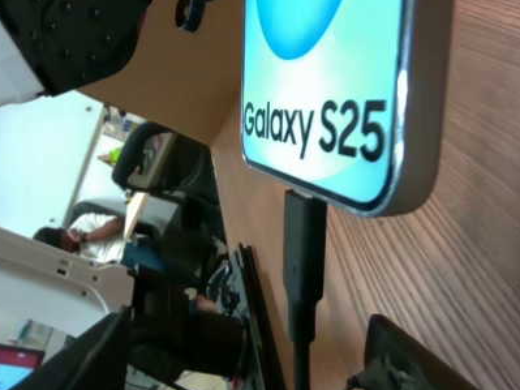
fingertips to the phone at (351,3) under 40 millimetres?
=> No.
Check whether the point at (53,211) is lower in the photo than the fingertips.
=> No.
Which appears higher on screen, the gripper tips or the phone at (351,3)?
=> The phone at (351,3).
